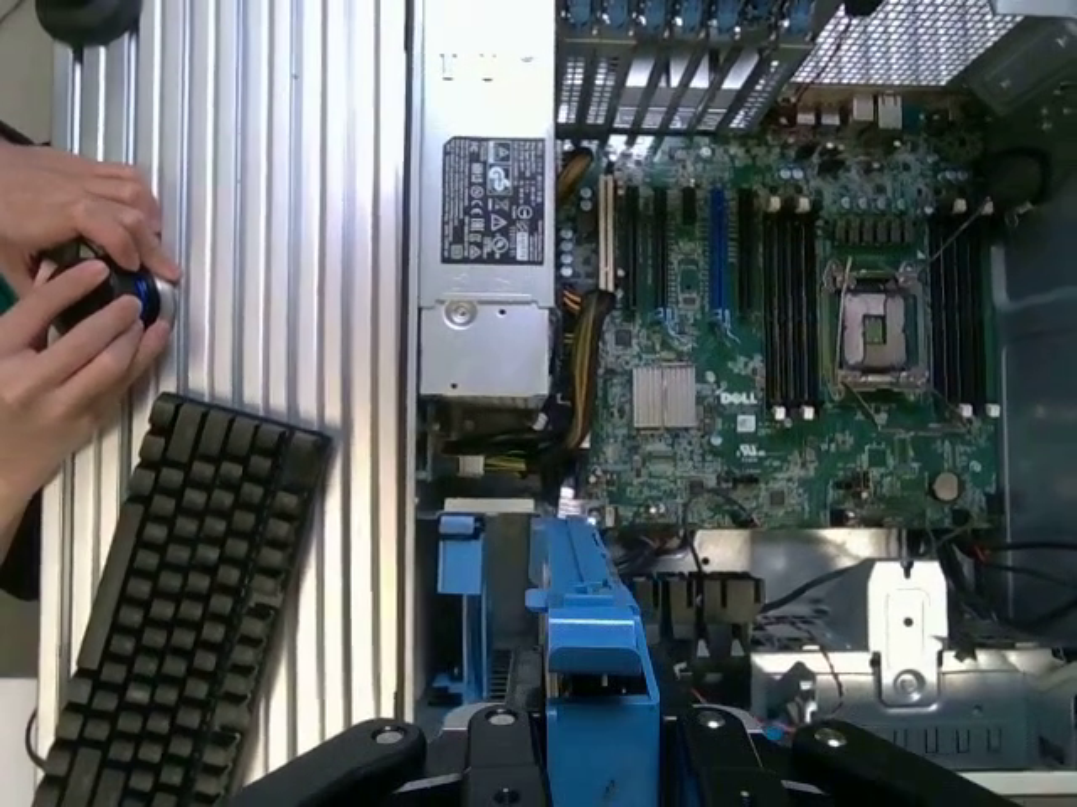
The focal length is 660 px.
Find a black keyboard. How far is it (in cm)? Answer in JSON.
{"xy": [162, 690], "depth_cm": 44.2}
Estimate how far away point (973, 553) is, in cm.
47.9
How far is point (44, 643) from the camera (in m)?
0.47
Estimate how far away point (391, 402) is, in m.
0.49
